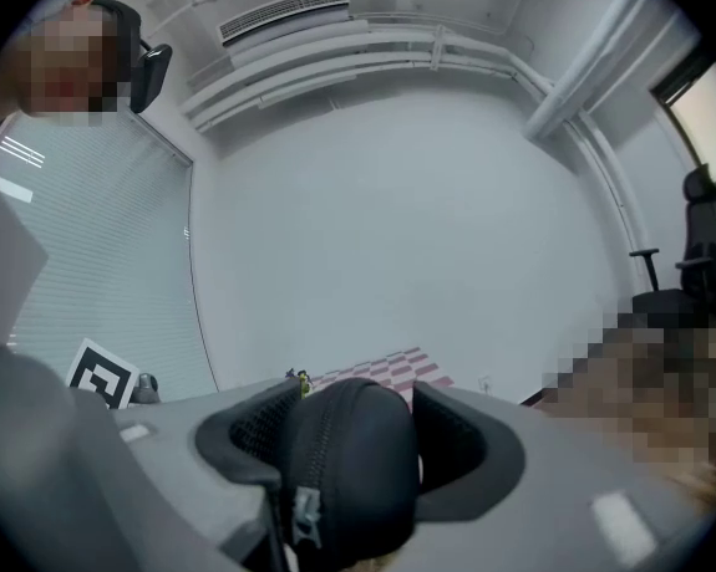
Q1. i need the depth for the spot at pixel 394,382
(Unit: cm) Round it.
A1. ~60 centimeters

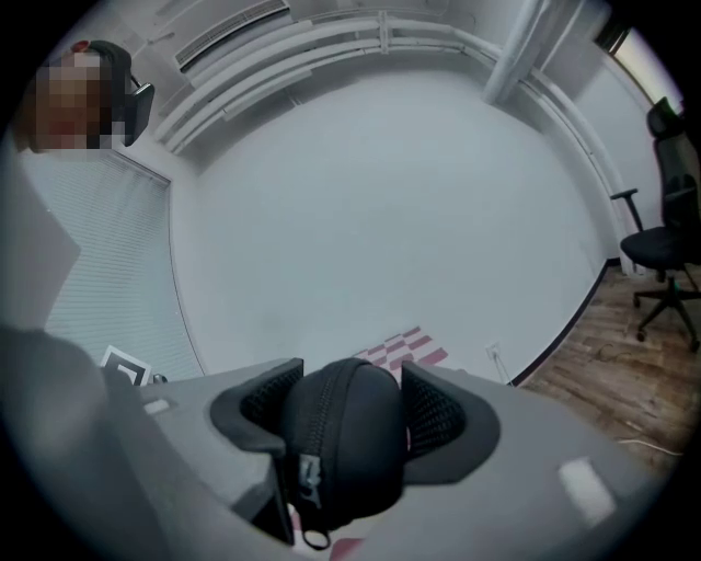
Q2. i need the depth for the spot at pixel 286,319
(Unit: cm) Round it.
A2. ~85 centimeters

